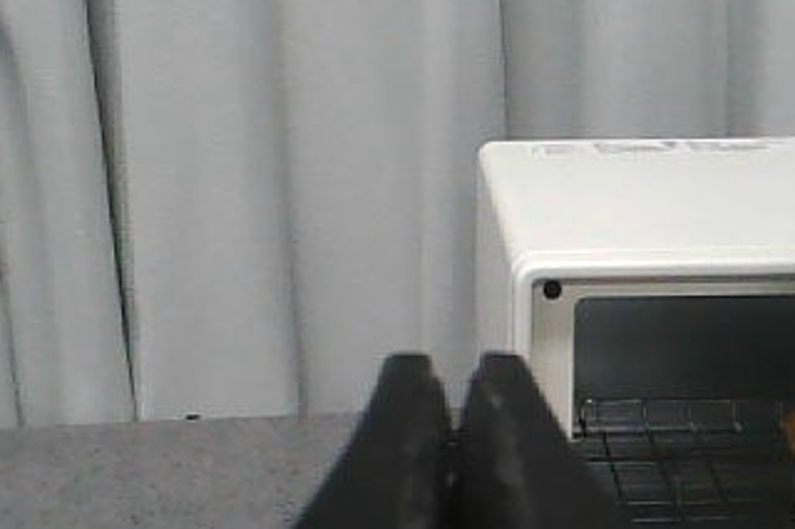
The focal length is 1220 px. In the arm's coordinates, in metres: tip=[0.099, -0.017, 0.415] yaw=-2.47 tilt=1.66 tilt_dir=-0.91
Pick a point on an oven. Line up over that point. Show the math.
Oven: at (592, 262)
Where the gripper would land: below the picture
Offset right in the picture ≈ 0.067 m
Offset up in the picture ≈ 0.356 m
Picture right, in the arm's axes = (cos(yaw), sin(yaw)) = (cos(-2.47), sin(-2.47)) = (-0.783, -0.622)
Picture up, in the arm's axes = (-sin(yaw), cos(yaw)) = (0.622, -0.783)
Move = offset right × picture right + offset up × picture up = 0.067 × (-0.783, -0.622) + 0.356 × (0.622, -0.783) = (0.169, -0.320) m
New position = tip + move = (0.099, -0.017) + (0.169, -0.320) = (0.268, -0.337) m
Distance to move = √(0.169² + (-0.320)²) = 0.362 m
Lined up before moving (within 0.02 m)? 0.362 ≥ 0.02, so no
